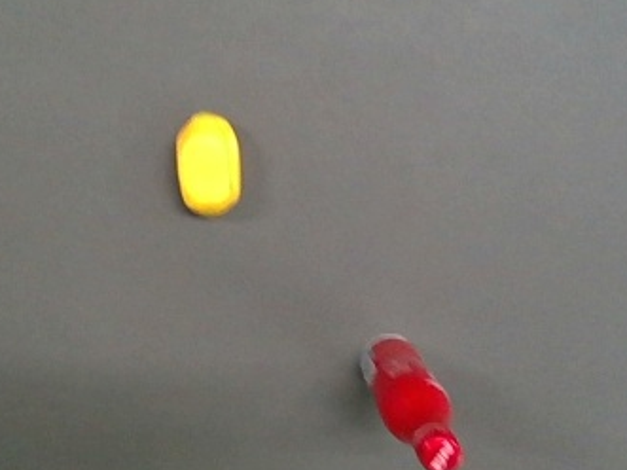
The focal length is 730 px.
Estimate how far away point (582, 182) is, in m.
0.63
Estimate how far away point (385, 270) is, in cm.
64.0
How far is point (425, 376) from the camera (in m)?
0.55
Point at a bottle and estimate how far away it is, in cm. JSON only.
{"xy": [413, 402], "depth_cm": 51.8}
